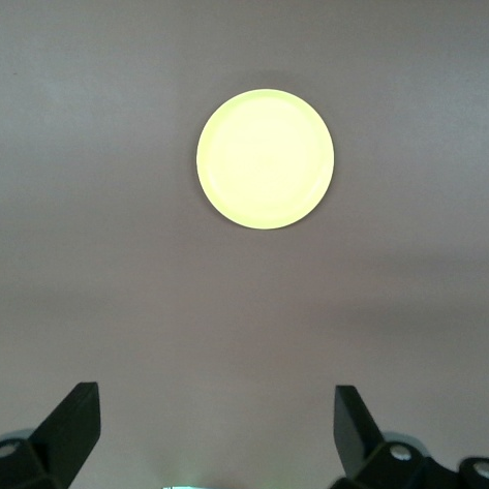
hand move to the yellow plate seen at (x=264, y=150) ... Right: 3.7 centimeters, up: 15.0 centimeters, forward: 40.3 centimeters.
